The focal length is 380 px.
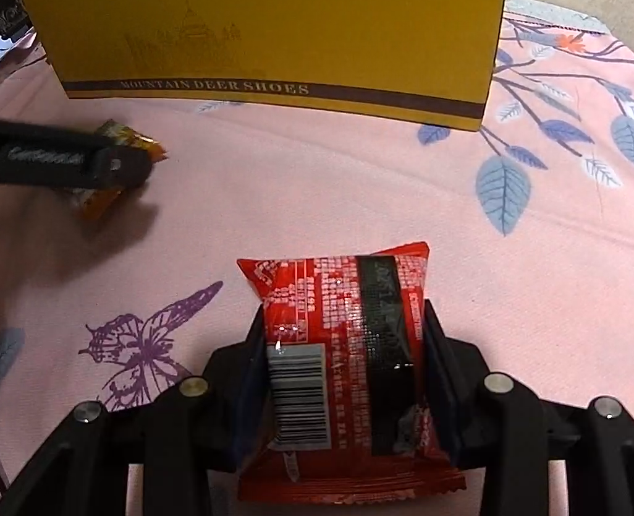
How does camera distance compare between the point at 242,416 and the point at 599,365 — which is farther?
the point at 599,365

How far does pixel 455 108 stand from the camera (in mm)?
167

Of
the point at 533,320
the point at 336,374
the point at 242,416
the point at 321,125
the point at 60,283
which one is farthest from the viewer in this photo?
the point at 321,125

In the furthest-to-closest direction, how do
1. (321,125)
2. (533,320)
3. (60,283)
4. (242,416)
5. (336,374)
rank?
(321,125), (60,283), (533,320), (336,374), (242,416)

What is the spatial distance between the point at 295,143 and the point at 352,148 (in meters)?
0.029

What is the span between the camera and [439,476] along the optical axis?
0.092 m

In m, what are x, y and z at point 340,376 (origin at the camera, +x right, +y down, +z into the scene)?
(0.006, 0.031, 0.097)

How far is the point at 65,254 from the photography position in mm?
164

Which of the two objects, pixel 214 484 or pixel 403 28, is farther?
pixel 403 28

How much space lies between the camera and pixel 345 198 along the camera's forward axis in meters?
0.160

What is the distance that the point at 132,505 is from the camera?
0.337 feet

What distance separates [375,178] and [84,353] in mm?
147

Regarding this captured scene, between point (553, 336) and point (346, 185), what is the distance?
0.345 feet

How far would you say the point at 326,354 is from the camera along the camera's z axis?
99 mm

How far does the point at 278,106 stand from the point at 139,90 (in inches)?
4.26

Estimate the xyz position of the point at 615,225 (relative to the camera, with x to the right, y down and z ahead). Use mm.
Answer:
(132, -11, 132)

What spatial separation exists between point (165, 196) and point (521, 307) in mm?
163

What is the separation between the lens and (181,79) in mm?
204

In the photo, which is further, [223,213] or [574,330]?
[223,213]

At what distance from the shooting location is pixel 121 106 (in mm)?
230

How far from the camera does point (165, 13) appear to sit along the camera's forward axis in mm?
164

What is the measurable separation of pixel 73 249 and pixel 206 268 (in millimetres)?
80

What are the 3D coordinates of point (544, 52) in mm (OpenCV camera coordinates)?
(169, -151, 217)
